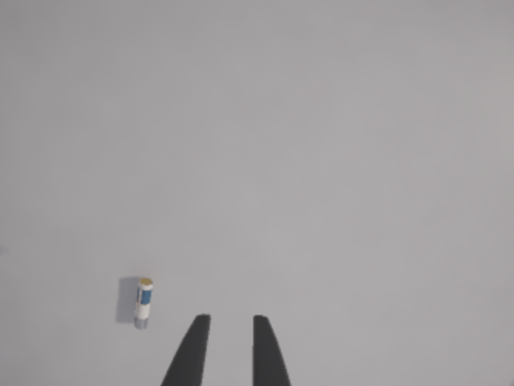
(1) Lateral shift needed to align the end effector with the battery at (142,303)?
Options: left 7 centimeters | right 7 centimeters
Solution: left 7 centimeters
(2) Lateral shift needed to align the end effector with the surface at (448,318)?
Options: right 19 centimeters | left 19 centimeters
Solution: right 19 centimeters
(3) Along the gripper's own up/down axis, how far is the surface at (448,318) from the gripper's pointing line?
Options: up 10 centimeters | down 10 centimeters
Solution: down 10 centimeters
